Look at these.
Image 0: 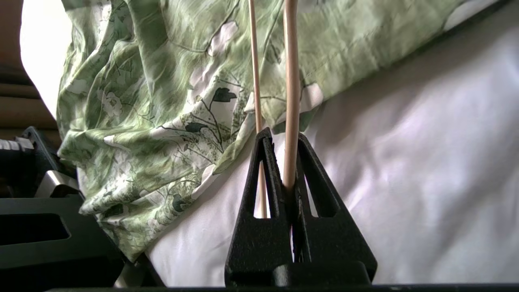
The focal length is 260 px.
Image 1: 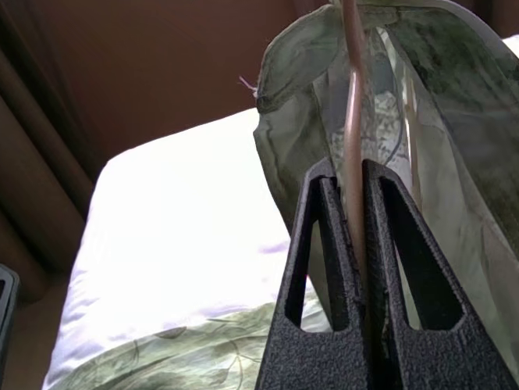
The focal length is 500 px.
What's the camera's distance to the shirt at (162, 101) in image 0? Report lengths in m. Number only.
0.305

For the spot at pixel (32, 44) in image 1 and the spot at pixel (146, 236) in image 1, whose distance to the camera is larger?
spot at pixel (32, 44) in image 1

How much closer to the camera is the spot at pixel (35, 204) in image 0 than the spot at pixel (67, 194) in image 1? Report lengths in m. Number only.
1.026

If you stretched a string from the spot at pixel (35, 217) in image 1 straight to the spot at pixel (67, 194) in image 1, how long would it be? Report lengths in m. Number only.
0.107

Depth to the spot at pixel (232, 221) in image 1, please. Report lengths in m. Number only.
0.575

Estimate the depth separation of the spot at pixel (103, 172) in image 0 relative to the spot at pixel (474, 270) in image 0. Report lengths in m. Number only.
0.282

